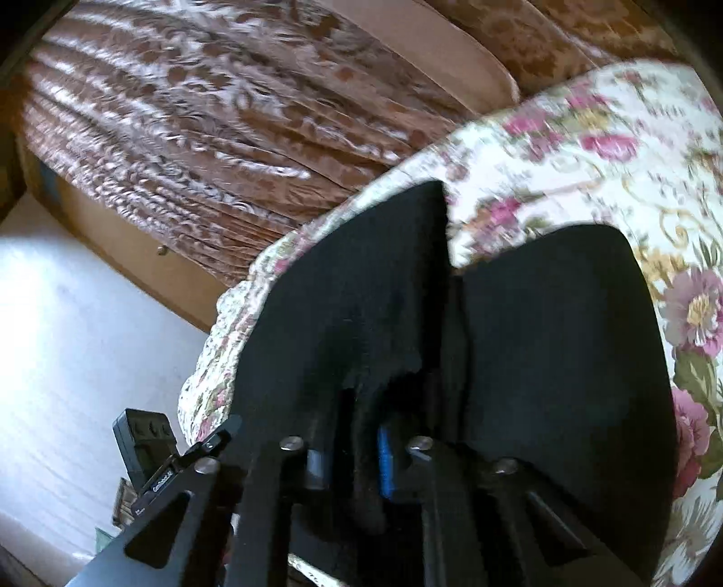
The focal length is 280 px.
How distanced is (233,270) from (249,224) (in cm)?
27.5

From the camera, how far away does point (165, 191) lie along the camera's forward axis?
0.62m

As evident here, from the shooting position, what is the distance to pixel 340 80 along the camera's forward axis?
33.1 centimetres

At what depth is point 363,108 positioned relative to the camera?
40.4cm

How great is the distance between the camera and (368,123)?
1.413 ft

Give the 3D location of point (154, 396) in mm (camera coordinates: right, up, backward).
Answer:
(-1329, -535, -1424)

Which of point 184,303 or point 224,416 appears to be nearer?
point 224,416

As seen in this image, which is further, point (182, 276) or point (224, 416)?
point (182, 276)

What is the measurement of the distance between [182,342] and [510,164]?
6.606ft

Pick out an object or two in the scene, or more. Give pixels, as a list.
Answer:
- pale floor [68, 316]
- pants [556, 343]

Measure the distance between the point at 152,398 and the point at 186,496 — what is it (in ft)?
6.35

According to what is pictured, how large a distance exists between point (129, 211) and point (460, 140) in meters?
1.02

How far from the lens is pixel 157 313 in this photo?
5.170ft

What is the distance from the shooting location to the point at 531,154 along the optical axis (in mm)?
212

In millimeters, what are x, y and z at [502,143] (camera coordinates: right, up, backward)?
(178, 208, -255)

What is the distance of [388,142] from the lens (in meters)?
0.46

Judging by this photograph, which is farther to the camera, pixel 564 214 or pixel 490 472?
pixel 564 214

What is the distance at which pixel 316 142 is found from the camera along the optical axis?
1.574 ft
